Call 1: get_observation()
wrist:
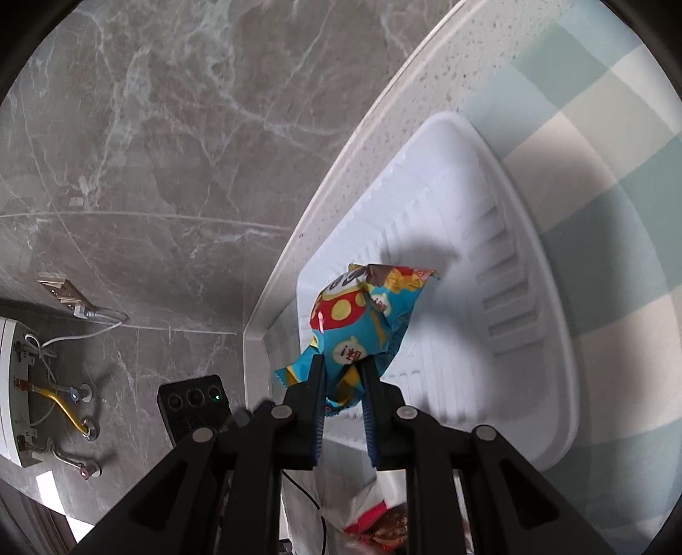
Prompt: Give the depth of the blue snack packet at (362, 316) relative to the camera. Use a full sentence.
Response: The distance between the lens and the blue snack packet at (362, 316) is 0.121 m.

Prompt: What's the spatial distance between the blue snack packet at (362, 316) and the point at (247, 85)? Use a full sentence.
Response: The 3D distance between the blue snack packet at (362, 316) and the point at (247, 85) comes to 0.158 m.

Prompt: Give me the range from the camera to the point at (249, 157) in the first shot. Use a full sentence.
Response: Seen from the camera, the point at (249, 157) in the first shot lies at a depth of 0.175 m.

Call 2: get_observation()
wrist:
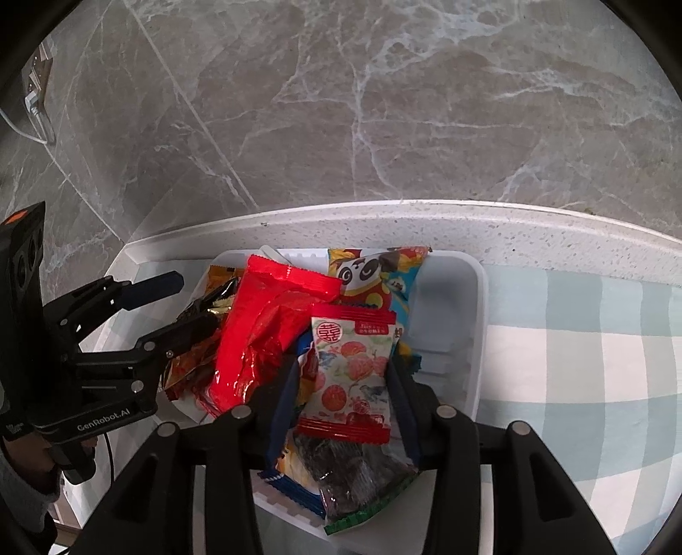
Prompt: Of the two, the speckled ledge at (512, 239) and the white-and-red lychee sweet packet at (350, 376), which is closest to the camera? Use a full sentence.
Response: Between the speckled ledge at (512, 239) and the white-and-red lychee sweet packet at (350, 376), the one closer to the camera is the white-and-red lychee sweet packet.

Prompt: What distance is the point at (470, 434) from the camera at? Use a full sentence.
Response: The distance from the camera to the point at (470, 434) is 0.062 m.

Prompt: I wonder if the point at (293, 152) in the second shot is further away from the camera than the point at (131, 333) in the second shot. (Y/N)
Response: N

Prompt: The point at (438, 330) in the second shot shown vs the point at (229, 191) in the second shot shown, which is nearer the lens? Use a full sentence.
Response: Of the point at (229, 191) in the second shot shown and the point at (438, 330) in the second shot shown, the one nearer the lens is the point at (438, 330) in the second shot shown.

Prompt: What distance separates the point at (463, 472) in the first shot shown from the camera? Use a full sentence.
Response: The depth of the point at (463, 472) in the first shot shown is 0.061 m.

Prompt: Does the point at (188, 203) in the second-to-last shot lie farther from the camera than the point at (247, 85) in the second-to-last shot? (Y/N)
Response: Y

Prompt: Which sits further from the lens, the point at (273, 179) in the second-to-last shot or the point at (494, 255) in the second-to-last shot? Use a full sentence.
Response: Between the point at (494, 255) in the second-to-last shot and the point at (273, 179) in the second-to-last shot, the greater distance from the camera belongs to the point at (273, 179) in the second-to-last shot.

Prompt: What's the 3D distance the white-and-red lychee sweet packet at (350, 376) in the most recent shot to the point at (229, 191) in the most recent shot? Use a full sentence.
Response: The vector from the white-and-red lychee sweet packet at (350, 376) in the most recent shot to the point at (229, 191) in the most recent shot has a length of 0.207 m.

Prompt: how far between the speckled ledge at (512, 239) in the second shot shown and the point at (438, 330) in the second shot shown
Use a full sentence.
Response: A straight line from the speckled ledge at (512, 239) in the second shot shown to the point at (438, 330) in the second shot shown would be 0.084 m long.

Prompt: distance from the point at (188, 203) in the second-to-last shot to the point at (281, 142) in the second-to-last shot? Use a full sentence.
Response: From the point at (188, 203) in the second-to-last shot to the point at (281, 142) in the second-to-last shot it is 0.112 m.

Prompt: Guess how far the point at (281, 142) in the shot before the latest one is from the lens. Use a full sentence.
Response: The camera is separated from the point at (281, 142) in the shot before the latest one by 0.167 m.

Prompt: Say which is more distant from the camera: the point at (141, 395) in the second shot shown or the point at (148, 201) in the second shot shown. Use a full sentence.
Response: When the point at (141, 395) in the second shot shown and the point at (148, 201) in the second shot shown are compared by camera distance, the farther is the point at (148, 201) in the second shot shown.

